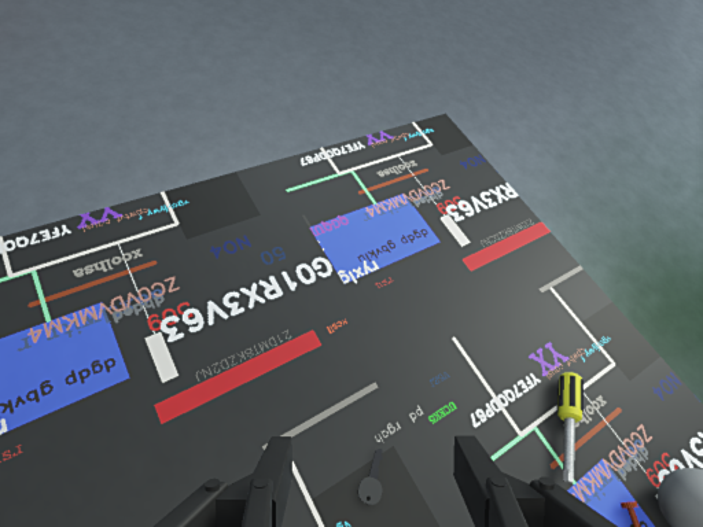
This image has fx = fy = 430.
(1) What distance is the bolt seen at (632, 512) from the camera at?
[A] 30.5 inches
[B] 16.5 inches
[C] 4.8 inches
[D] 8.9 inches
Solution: B
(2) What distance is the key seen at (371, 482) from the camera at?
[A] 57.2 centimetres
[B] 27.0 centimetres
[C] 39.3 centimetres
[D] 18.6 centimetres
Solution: C
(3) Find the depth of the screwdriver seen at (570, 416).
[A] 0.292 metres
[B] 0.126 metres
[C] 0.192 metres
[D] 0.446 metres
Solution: D
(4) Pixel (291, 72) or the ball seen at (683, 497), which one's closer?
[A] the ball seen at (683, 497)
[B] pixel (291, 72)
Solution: A
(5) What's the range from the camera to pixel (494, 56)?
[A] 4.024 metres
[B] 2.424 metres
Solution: B
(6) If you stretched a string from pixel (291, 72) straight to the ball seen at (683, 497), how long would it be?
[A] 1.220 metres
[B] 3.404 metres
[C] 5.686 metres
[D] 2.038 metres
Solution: D
